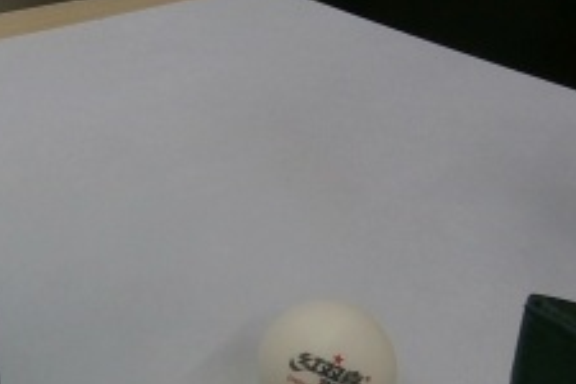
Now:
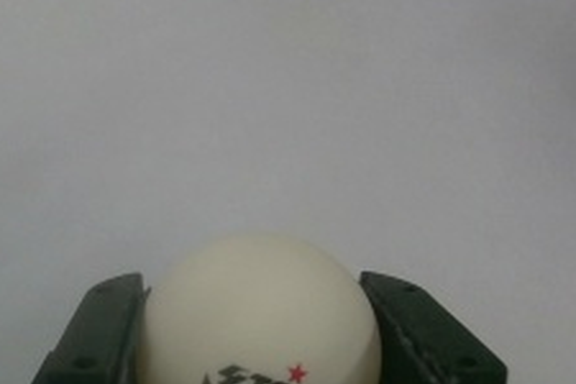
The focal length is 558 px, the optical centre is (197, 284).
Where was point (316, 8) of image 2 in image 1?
[318, 157]
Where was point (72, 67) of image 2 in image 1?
[115, 199]
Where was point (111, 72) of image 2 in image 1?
[145, 202]
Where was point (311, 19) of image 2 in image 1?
[314, 165]
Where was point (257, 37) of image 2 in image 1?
[267, 177]
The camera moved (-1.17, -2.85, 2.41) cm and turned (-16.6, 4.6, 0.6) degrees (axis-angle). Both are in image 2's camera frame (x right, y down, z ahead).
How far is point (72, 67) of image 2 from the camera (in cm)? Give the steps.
Same point in image 1: (115, 199)
Lens distortion: small
Without the rotation = (115, 199) rotated by (16.6, -4.6, -0.6) degrees = (56, 19)
Parallax in y = 19 − 67 = -48 px
Pixels from centre = 19 − 284 = -265 px
Depth = (focal length × move down − pixels from centre × move ahead) / parallax = (558 × (-2.85) − (-265) × 2.41) / (-48) = (-1590.3 − (-638.65)) / (-48) = -951.65 / (-48) = 19.8 cm
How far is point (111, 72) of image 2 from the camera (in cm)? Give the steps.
Same point in image 1: (145, 202)
Lens distortion: small
Without the rotation = (145, 202) rotated by (16.6, -4.6, -0.6) degrees = (90, 23)
Parallax in y = 23 − 72 = -49 px
Pixels from centre = 23 − 284 = -261 px
Depth = (focal length × move down − pixels from centre × move ahead) / parallax = (558 × (-2.85) − (-261) × 2.41) / (-49) = (-1590.3 − (-629.01)) / (-49) = -961.29 / (-49) = 19.6 cm
